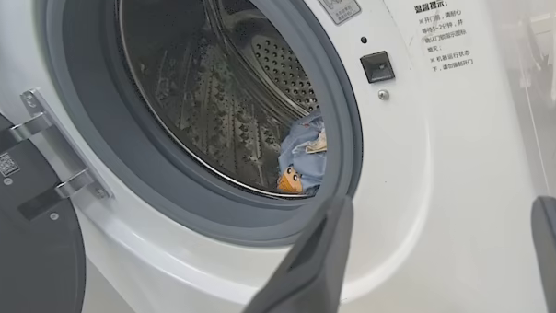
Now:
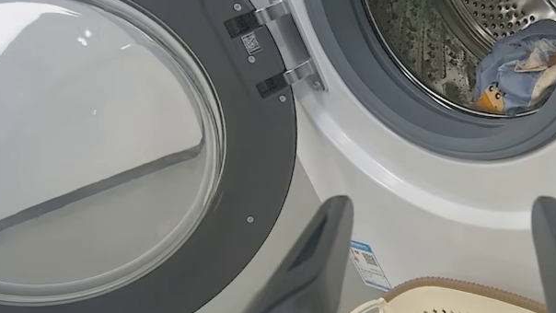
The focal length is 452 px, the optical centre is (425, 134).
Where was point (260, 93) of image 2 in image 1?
[25, 215]
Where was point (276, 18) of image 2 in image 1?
[40, 131]
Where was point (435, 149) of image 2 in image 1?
[235, 242]
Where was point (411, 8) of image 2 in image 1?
[216, 93]
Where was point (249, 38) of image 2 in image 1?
[2, 159]
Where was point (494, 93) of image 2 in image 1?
[292, 175]
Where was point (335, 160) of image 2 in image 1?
[133, 266]
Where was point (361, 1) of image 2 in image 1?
[139, 101]
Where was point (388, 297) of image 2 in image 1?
out of view
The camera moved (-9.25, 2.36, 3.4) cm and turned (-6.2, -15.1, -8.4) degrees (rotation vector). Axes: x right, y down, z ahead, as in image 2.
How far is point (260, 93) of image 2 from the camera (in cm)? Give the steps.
Match in image 1: (25, 215)
Lens distortion: too large to triangulate
Depth ~ 50.0 cm
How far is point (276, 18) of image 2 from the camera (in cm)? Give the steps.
Match in image 1: (40, 131)
Lens distortion: too large to triangulate
Depth ~ 49.2 cm
